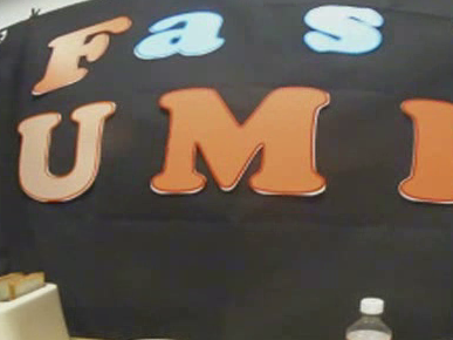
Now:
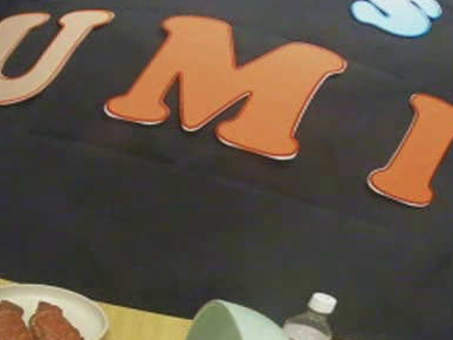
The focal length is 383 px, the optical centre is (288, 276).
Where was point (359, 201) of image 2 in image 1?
[402, 212]
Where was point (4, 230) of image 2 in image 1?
[101, 306]
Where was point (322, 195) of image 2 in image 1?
[365, 215]
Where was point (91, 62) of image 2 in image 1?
[120, 149]
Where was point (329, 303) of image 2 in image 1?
[377, 304]
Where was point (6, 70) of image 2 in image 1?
[53, 170]
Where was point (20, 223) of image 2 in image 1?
[114, 297]
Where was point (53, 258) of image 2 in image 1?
[156, 316]
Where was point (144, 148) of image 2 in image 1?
[198, 213]
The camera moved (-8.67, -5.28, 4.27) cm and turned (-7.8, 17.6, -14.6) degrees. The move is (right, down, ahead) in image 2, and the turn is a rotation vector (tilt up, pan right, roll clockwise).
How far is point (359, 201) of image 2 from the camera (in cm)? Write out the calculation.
Same point in image 1: (402, 212)
Lens distortion: too large to triangulate
Estimated depth ≈ 66.5 cm
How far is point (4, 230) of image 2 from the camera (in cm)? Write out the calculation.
Same point in image 1: (101, 306)
Lens distortion: too large to triangulate
Estimated depth ≈ 54.5 cm
